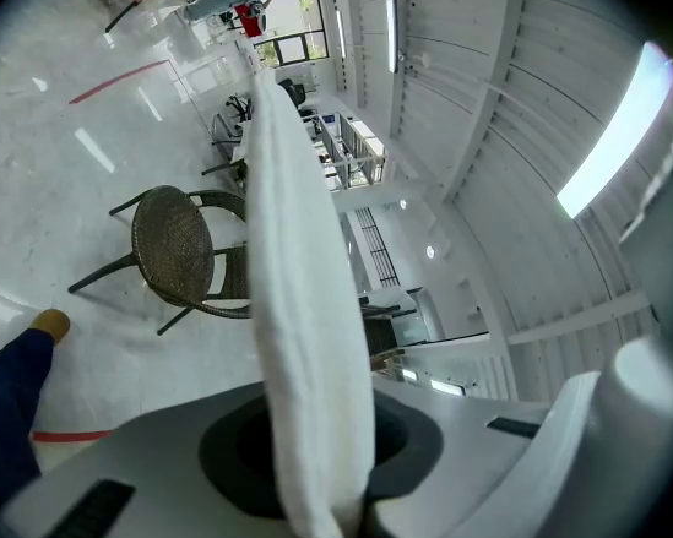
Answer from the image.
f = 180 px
Depth reading at the chair seen at column 174, row 251? In m, please.
0.42

Let me know whether pixel column 462, row 239 is farther from the camera than 3 m.
no

Going by depth from the camera, is pixel column 401, row 128 the nearer one relative to pixel column 475, row 200?
no

In the actual world, the chair seen at column 174, row 251 is how far from pixel column 465, row 200? In m, please.
2.79

what is distance of pixel column 407, row 129 to the camera
In m, please.
2.70

Pixel column 258, row 373 and pixel column 471, row 260: which is further from the camera?
pixel column 471, row 260

How far is pixel column 465, row 200 from where the picture was taken? In m, please.
2.07

